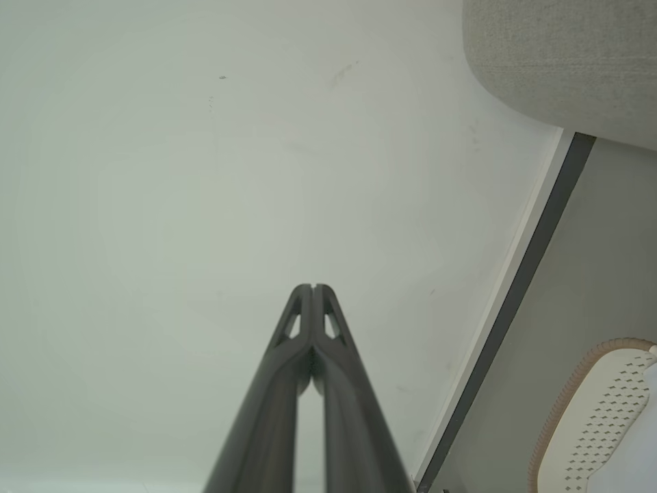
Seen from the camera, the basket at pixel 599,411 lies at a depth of 39 cm.
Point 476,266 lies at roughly 65 cm from the camera.
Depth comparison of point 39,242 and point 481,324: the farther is point 481,324.
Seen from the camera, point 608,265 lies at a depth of 53 cm.
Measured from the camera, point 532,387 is 65 cm away.
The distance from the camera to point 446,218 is 60 cm.
